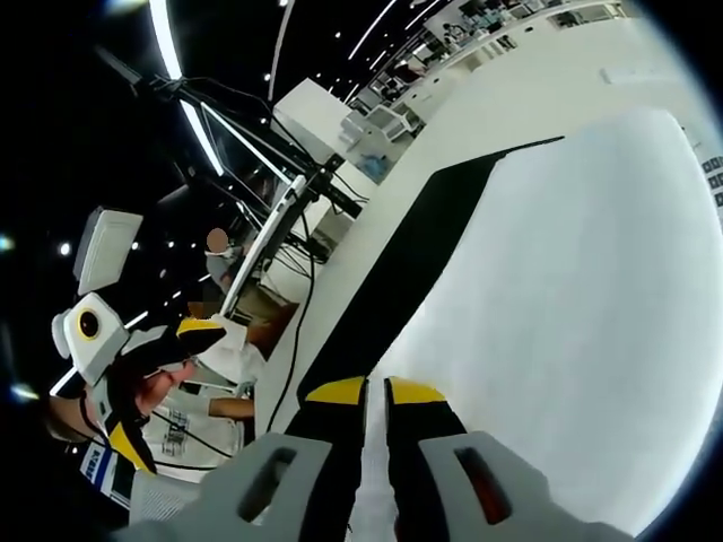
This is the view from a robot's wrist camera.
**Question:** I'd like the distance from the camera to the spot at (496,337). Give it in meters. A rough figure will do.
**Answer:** 0.10 m.

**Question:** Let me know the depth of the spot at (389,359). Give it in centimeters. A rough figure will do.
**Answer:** About 16 cm.

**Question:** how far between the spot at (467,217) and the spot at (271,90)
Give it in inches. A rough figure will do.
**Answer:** The distance is about 182 in.

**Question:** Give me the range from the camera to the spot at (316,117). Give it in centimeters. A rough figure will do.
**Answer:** I'd estimate 351 cm.

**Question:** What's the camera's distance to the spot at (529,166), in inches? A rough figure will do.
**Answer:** The camera is 6 in from the spot at (529,166).

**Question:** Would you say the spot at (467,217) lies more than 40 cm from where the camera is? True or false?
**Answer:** False

